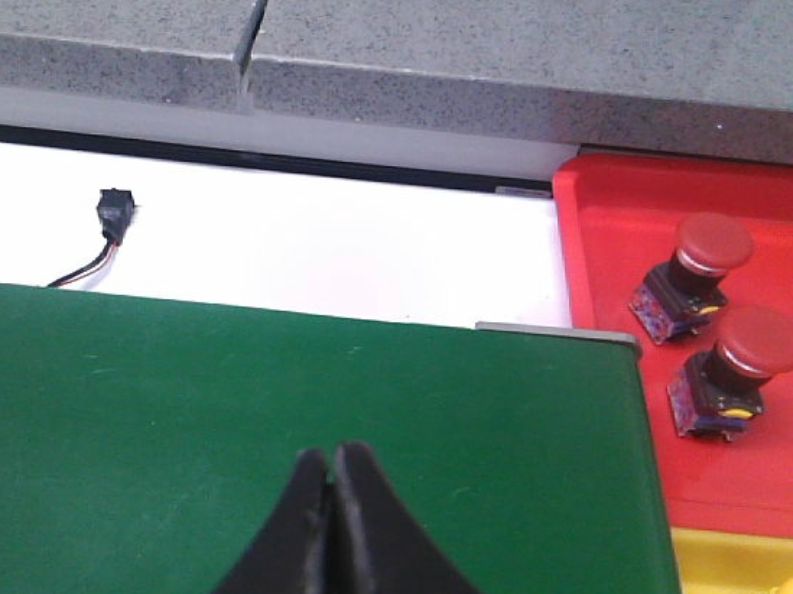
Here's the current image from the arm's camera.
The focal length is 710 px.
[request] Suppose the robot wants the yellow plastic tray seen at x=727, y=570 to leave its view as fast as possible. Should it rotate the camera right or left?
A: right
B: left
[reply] B
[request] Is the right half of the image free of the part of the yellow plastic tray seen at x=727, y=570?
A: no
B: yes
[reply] A
